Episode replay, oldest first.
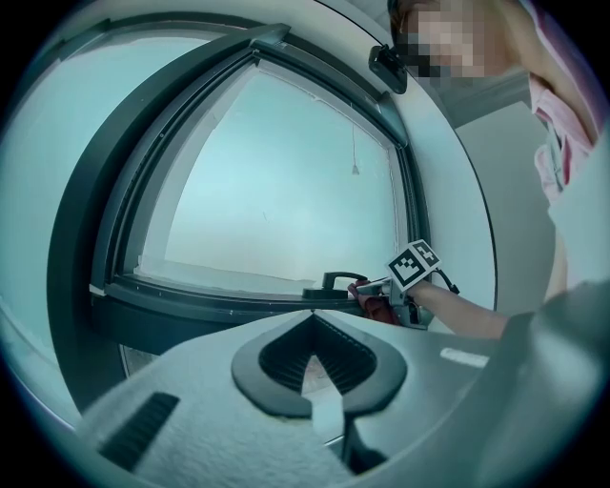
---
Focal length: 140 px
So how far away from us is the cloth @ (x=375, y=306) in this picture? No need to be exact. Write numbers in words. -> twenty-nine centimetres
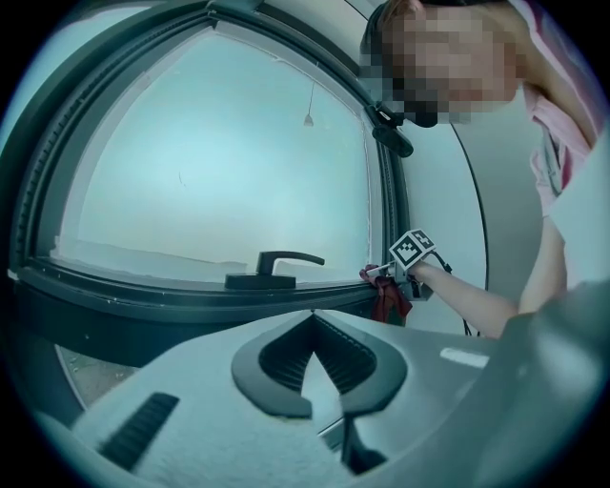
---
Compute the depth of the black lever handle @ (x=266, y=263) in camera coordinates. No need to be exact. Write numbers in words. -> twenty-three centimetres
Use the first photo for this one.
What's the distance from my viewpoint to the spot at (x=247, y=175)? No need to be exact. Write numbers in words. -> twenty-nine centimetres
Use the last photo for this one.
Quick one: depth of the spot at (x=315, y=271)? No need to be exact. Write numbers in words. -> thirty-three centimetres
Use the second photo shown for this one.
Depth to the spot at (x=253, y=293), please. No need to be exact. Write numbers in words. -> nineteen centimetres
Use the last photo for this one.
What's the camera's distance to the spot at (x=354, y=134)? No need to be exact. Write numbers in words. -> forty-nine centimetres
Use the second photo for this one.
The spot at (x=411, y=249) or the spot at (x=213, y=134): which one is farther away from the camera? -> the spot at (x=411, y=249)
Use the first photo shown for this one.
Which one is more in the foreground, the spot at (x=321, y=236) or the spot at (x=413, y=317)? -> the spot at (x=413, y=317)
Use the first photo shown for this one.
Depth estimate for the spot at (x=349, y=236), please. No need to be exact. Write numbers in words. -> forty-one centimetres
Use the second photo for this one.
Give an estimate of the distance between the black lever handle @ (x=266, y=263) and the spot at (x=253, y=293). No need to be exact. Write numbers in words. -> five centimetres
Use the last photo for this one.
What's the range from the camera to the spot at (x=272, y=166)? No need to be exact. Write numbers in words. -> twenty-eight centimetres
